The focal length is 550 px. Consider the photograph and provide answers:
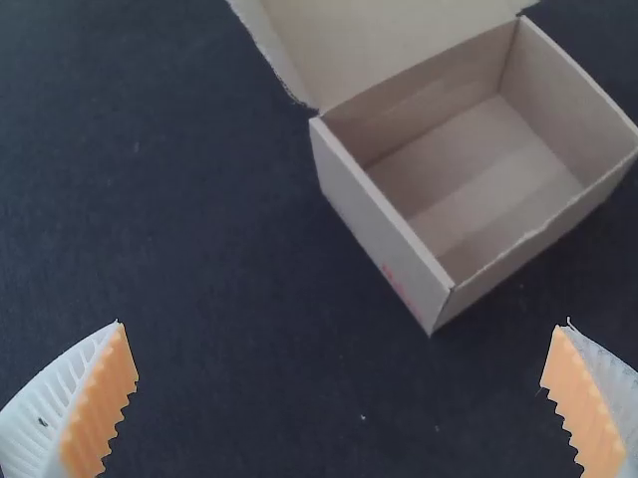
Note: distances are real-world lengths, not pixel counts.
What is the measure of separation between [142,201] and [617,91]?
0.420m

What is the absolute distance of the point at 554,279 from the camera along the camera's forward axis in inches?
14.19

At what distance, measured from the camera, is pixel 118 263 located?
374mm

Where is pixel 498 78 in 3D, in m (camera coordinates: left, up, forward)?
(-0.123, 0.135, 0.402)

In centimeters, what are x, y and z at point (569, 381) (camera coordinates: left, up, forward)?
(-5.1, -3.0, 11.2)

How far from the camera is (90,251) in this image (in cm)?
37.9

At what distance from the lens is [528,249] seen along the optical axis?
1.043 ft

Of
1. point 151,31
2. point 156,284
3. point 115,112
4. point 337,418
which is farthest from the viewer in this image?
point 151,31

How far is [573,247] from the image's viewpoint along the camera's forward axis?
0.369 meters

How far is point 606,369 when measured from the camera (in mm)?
104

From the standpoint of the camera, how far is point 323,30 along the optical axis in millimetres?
302

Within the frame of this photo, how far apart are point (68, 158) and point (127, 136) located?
0.195 feet

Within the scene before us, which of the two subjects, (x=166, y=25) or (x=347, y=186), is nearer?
(x=347, y=186)

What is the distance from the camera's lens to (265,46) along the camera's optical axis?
22.8 centimetres

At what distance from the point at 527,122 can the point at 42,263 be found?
40.4 cm

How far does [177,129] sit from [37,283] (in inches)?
6.72

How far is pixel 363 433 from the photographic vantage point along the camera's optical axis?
325 millimetres

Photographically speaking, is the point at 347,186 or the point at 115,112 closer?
the point at 347,186

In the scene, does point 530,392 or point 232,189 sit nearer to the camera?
point 530,392

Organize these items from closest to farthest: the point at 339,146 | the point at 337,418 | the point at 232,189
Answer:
the point at 339,146
the point at 337,418
the point at 232,189

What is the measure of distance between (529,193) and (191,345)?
0.861 ft

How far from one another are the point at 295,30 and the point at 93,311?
0.788ft

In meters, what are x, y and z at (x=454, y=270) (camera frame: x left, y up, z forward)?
(-0.074, -0.015, 0.364)
